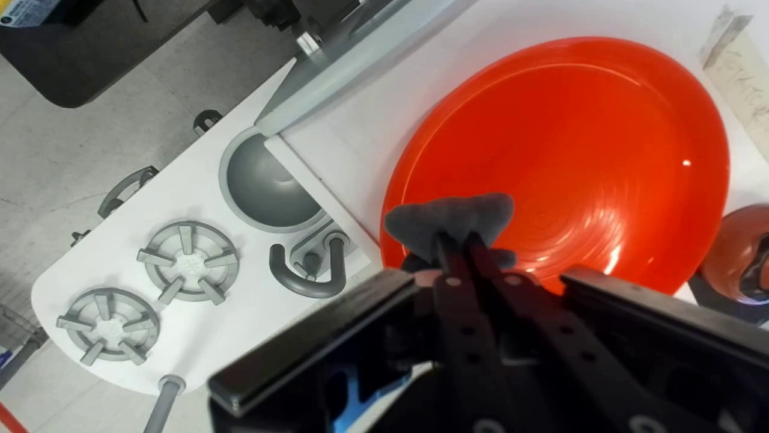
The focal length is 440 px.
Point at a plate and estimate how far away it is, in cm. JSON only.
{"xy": [559, 132], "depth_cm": 22.9}
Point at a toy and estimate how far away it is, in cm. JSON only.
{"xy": [447, 217], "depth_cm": 17.3}
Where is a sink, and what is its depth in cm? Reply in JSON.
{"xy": [270, 177], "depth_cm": 64.7}
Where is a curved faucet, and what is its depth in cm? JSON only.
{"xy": [309, 282], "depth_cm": 51.2}
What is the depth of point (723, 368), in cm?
9.4
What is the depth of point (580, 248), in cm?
25.7
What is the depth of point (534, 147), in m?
0.232
